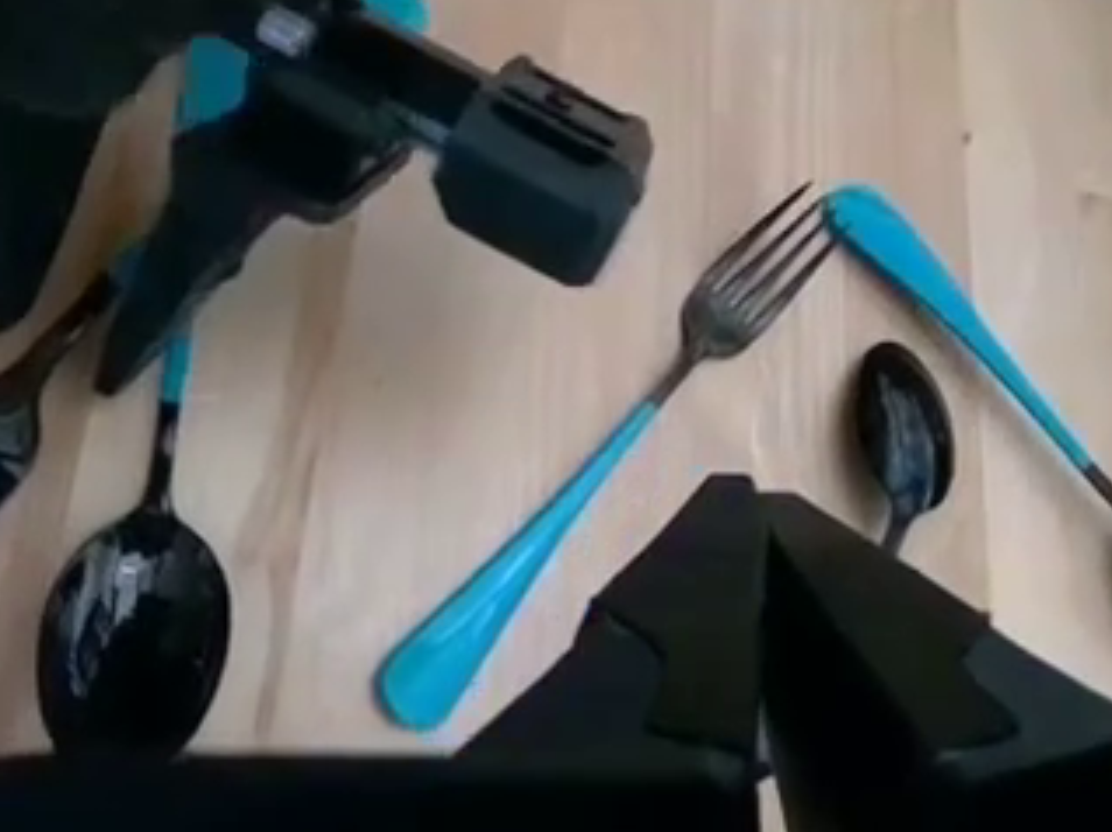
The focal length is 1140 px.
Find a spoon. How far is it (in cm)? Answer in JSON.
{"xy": [900, 414], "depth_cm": 30.8}
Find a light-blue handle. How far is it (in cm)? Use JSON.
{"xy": [868, 228], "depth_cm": 33.5}
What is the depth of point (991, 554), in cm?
32.0
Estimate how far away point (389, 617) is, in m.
0.25
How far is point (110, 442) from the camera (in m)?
0.24
